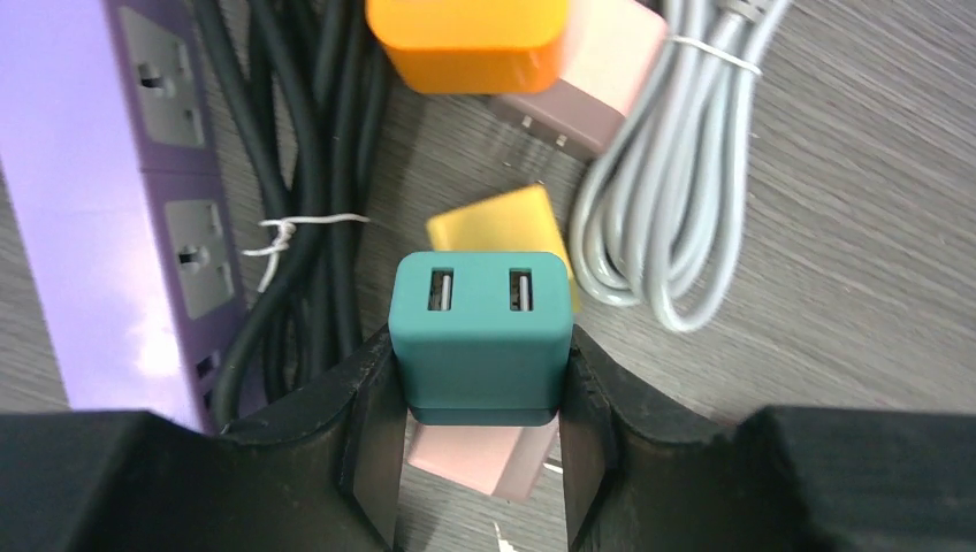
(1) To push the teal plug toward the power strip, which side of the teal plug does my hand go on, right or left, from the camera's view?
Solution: right
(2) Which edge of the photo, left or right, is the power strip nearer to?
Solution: left
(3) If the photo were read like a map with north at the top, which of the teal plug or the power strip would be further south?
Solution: the teal plug
